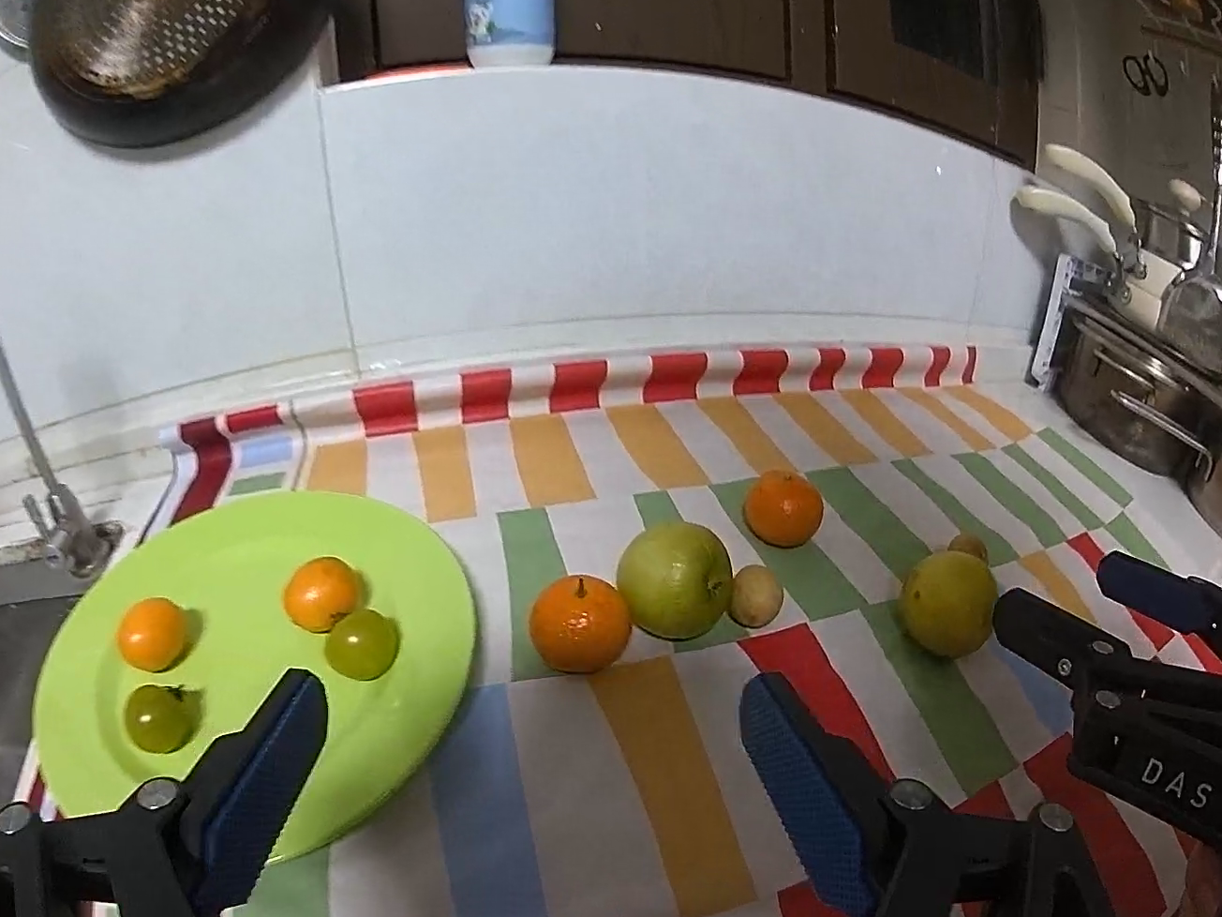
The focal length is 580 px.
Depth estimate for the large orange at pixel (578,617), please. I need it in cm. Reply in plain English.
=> The estimated depth of the large orange at pixel (578,617) from the camera is 21.6 centimetres.
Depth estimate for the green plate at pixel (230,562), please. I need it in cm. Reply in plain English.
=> The estimated depth of the green plate at pixel (230,562) from the camera is 28.2 centimetres.
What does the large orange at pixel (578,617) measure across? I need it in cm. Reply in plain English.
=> For the large orange at pixel (578,617), the width is 3.9 centimetres.
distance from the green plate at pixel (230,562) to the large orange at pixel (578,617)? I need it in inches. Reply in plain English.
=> The estimated distance from the large orange at pixel (578,617) to the green plate at pixel (230,562) is 7.6 inches.
